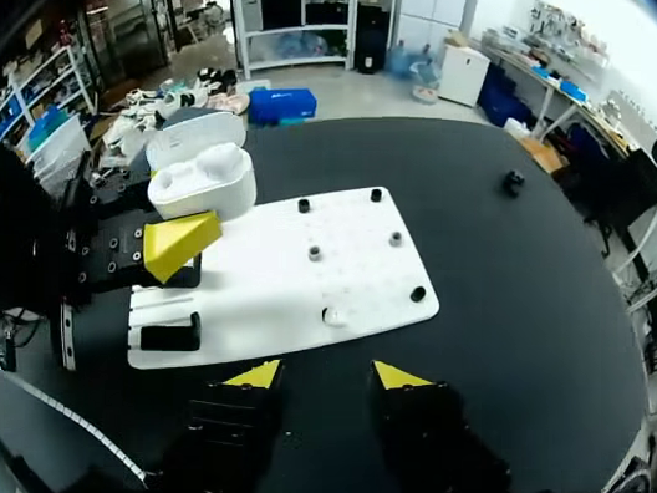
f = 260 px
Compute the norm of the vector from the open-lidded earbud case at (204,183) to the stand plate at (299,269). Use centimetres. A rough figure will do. ~15 cm
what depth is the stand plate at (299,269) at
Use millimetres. It's roughly 238 mm from the lens.
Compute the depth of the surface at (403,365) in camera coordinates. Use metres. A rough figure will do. It's about 0.20 m away.
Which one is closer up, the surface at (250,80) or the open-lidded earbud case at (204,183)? The open-lidded earbud case at (204,183).
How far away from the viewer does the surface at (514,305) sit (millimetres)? Estimated at 225 mm.
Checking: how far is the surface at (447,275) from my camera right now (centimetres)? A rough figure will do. Somewhere near 24 cm.
